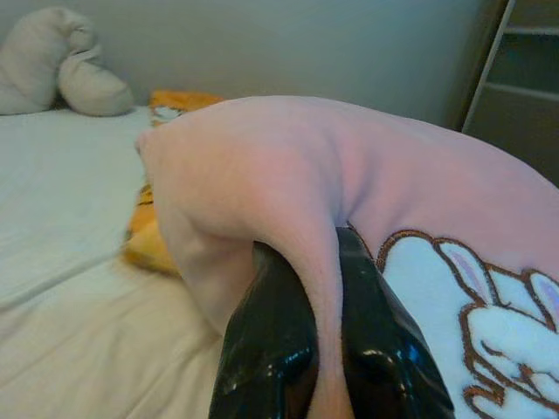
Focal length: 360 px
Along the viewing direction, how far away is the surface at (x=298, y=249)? 7 cm
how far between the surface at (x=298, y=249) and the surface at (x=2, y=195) 75 cm
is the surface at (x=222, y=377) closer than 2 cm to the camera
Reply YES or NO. NO
